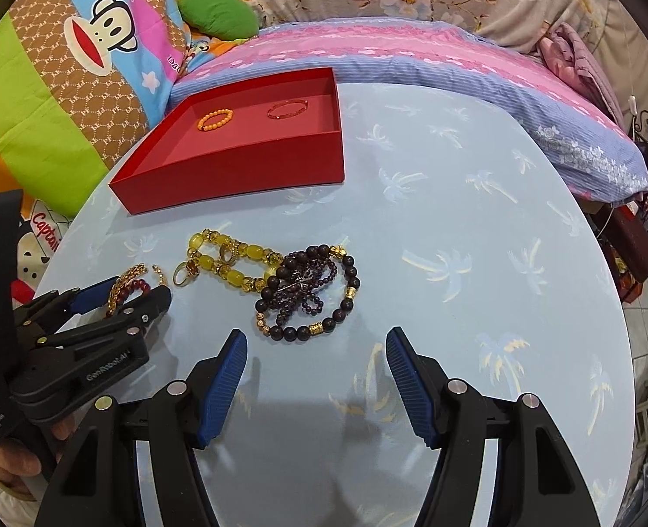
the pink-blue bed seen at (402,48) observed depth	18.4in
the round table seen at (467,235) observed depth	7.3in
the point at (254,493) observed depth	4.1in
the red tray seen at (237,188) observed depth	9.0in
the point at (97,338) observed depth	3.8in
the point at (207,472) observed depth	4.3in
